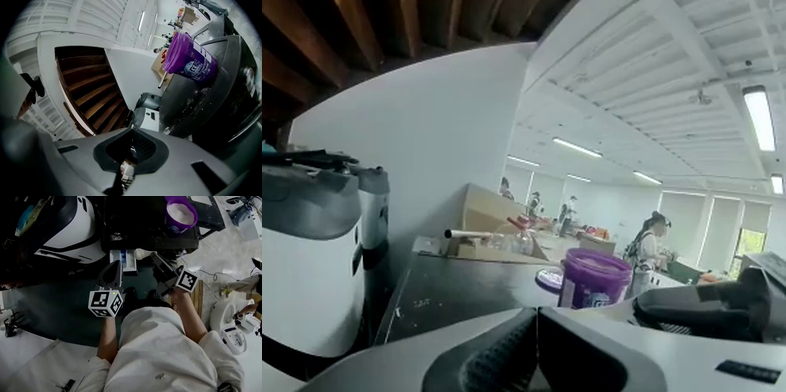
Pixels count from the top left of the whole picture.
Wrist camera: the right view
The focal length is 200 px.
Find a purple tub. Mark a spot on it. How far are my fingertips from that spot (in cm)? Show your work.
Where the fingertips would meet: pixel (548, 304), depth ≈ 11.0 cm
Purple tub: pixel (595, 276), depth ≈ 38.7 cm
Ahead = object depth - fingertip depth = 38.7 - 11.0 = 27.7 cm
Right of the fingertips ≈ 11.6 cm
Down from the fingertips ≈ 7.6 cm
Straight-line distance = sqrt(ahead^2 + right^2 + down^2) = sqrt(27.7^2 + 11.6^2 + 7.6^2) = 31.0 cm
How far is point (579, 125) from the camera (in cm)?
338.3
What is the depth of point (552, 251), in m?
5.285
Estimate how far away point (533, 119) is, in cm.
365.3
